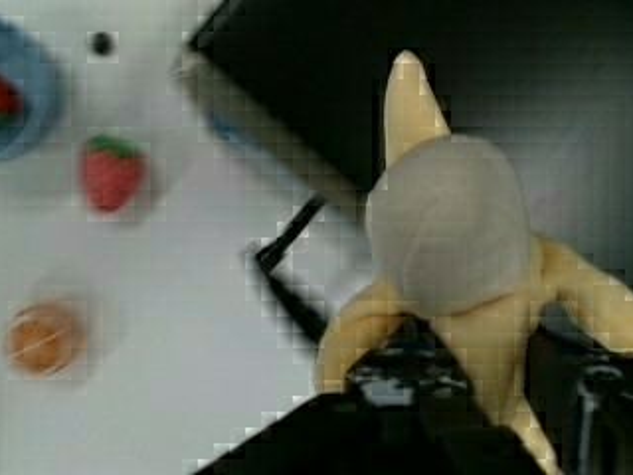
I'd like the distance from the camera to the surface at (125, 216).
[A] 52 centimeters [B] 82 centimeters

A

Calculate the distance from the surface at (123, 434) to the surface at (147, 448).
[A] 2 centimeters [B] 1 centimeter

A

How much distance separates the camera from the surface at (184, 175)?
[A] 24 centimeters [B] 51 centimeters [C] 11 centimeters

B

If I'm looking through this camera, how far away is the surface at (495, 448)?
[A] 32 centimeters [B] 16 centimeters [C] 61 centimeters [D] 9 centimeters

D

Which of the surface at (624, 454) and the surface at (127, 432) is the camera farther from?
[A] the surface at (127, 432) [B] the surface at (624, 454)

A

